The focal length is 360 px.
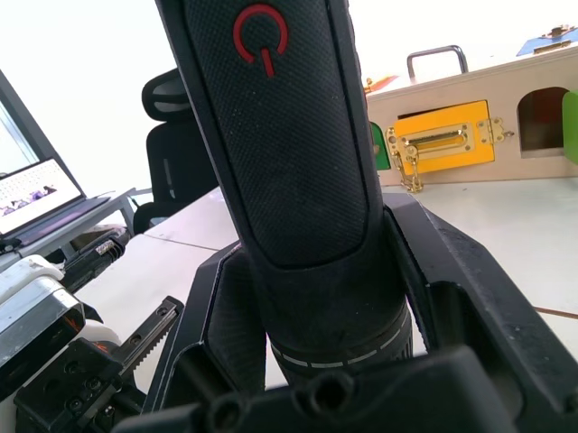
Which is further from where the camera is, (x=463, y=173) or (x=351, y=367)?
(x=463, y=173)

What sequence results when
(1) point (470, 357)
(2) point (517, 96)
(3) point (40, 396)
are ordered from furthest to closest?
(2) point (517, 96), (3) point (40, 396), (1) point (470, 357)

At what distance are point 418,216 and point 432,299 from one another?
2.0 centimetres

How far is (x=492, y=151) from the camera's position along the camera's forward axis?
1.276ft

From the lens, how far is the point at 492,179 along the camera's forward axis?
0.40m

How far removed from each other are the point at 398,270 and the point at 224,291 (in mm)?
36

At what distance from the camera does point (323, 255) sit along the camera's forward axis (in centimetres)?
7.0

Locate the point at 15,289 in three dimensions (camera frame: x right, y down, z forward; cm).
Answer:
(-8.9, 2.5, 11.4)

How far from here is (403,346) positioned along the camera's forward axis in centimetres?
8.3

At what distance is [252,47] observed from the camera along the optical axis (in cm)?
5.7

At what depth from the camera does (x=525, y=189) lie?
38.3cm

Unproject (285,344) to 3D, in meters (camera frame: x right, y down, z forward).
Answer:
(-0.001, 0.030, 0.081)

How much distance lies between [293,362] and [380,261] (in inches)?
1.27

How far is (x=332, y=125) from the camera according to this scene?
0.06 metres

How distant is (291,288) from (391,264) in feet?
0.07

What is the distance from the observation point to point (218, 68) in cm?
5.8

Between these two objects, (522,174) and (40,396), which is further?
(522,174)

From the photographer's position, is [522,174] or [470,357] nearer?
[470,357]

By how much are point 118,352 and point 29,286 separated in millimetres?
38

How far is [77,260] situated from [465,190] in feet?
1.30

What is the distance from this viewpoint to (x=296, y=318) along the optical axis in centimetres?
7.6

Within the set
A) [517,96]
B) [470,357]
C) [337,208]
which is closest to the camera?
[470,357]

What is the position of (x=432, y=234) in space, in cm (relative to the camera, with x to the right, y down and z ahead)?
(2.6, 0.4, 6.5)
